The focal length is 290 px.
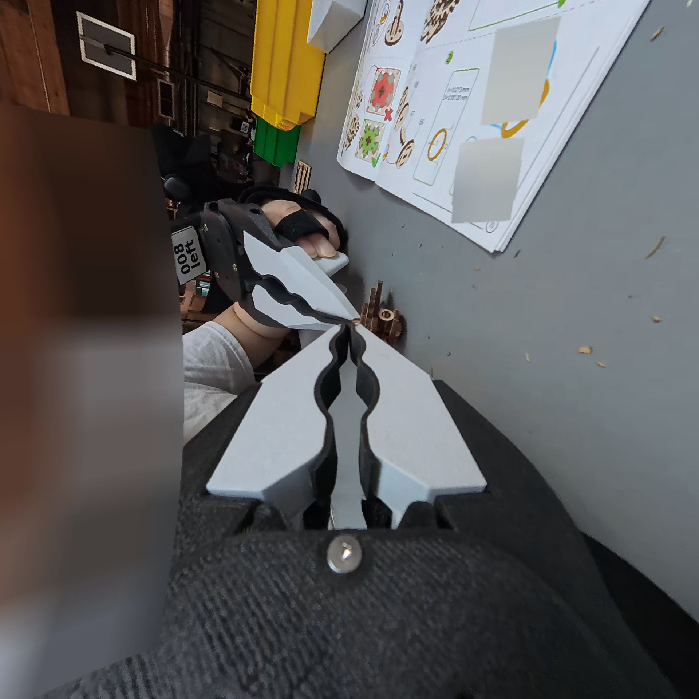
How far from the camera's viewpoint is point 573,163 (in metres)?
0.09

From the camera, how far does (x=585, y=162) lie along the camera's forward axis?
0.283ft

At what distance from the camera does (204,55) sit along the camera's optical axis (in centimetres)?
461.8

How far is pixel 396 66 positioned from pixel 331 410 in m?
0.27

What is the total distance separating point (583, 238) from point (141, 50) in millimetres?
7079

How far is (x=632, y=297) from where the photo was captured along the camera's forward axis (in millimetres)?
73

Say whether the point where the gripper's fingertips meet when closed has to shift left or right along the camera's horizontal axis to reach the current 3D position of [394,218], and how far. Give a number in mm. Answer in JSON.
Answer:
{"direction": "right", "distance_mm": 32}

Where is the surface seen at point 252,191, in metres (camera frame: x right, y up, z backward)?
(-0.076, 0.124, -0.231)

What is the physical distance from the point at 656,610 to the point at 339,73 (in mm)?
512

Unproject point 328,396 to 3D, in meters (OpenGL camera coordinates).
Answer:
(-0.008, -0.017, -0.106)

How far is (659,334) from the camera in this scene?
0.07 m

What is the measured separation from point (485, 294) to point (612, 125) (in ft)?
0.19

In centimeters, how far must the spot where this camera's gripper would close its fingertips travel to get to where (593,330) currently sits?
10.0

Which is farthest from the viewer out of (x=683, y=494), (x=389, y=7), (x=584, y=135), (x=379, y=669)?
(x=389, y=7)

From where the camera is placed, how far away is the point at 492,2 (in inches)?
4.92

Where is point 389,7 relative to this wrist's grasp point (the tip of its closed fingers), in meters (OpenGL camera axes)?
(0.028, 0.212, -0.041)

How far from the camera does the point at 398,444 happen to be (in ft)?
0.24

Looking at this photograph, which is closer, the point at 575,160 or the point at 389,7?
the point at 575,160

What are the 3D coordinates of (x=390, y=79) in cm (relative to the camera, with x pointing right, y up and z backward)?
(2.8, 18.4, -20.0)

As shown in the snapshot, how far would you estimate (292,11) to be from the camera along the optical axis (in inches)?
16.22

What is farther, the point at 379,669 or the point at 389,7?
the point at 389,7

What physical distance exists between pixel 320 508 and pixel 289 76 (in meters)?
0.59

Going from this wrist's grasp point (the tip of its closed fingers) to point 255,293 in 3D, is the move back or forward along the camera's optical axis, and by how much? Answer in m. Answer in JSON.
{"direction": "forward", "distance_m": 0.074}

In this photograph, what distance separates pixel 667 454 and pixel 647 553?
2.3 centimetres

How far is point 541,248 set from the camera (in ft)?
0.32

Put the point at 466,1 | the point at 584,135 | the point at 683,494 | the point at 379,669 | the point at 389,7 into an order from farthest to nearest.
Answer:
the point at 389,7 > the point at 466,1 > the point at 584,135 > the point at 683,494 > the point at 379,669

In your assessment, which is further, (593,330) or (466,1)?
(466,1)
